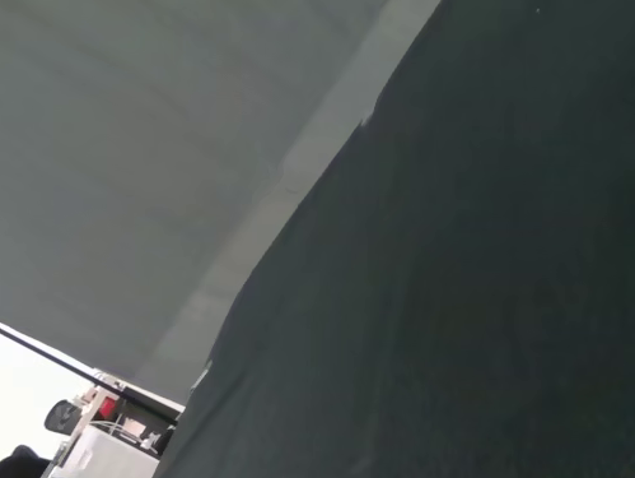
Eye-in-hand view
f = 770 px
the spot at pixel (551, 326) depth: 0.2 meters
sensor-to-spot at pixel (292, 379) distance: 0.5 meters
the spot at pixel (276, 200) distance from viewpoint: 2.1 meters
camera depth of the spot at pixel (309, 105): 1.9 meters
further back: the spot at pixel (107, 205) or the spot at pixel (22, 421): The spot at pixel (22, 421)
